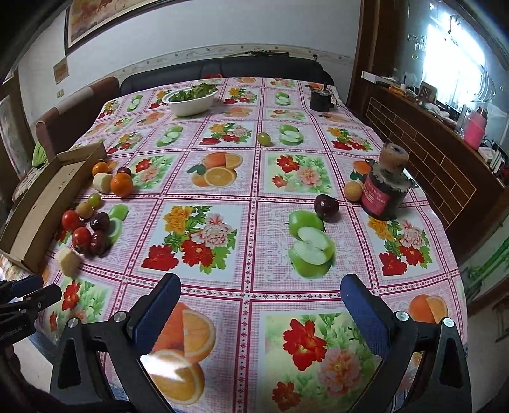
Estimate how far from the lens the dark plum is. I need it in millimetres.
204 millimetres.
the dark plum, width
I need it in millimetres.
28 millimetres.
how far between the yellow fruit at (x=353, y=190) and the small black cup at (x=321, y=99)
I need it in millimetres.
362 millimetres.
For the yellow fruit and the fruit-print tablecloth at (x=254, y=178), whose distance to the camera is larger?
The fruit-print tablecloth.
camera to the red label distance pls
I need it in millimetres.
203 millimetres.
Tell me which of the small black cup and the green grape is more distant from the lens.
The small black cup.
